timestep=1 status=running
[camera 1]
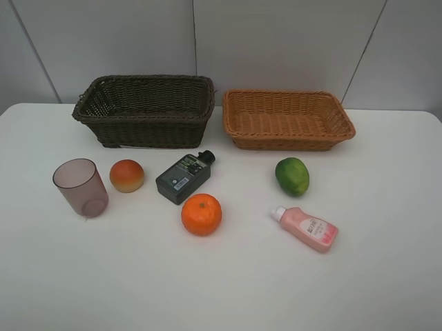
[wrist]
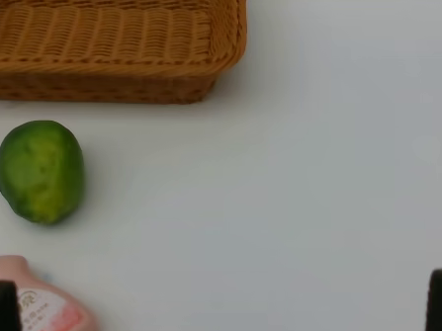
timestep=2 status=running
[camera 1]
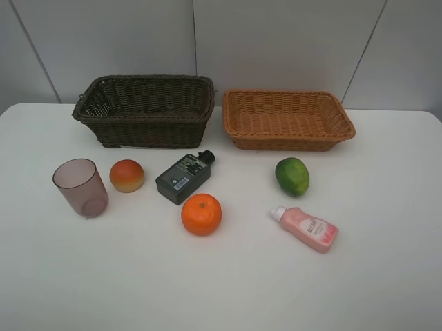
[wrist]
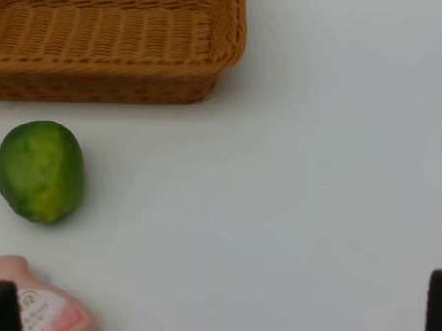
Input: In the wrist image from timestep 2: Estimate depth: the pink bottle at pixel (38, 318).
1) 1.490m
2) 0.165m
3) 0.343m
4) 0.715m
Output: 3)
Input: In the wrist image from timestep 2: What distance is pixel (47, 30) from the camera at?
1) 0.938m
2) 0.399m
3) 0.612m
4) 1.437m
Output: 3)
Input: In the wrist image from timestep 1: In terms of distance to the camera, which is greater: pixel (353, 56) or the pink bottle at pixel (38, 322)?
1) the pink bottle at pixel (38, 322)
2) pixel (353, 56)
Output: 2)
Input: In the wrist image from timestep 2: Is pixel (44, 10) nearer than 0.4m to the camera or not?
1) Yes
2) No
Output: 2)
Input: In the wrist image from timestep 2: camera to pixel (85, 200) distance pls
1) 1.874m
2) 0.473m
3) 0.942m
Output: 2)
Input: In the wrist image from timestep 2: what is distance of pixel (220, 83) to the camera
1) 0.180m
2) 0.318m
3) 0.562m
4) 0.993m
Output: 3)
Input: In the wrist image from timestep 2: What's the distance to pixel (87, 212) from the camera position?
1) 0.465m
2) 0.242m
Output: 1)
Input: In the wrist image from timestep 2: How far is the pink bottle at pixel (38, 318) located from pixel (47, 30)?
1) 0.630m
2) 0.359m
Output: 2)
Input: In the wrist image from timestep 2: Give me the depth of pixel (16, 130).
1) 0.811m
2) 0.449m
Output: 2)
